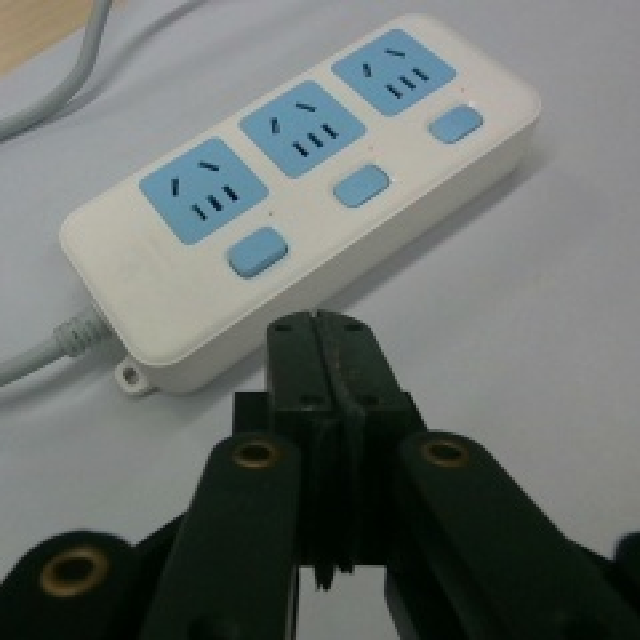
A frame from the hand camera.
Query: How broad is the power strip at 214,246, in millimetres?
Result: I'd estimate 75 millimetres.
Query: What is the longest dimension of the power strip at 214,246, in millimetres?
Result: close to 167 millimetres
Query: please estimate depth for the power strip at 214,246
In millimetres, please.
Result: It's about 187 millimetres away.
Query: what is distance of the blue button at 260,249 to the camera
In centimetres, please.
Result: That's 18.3 centimetres.
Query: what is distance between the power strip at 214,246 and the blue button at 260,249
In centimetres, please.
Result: I'd say 1.5 centimetres.
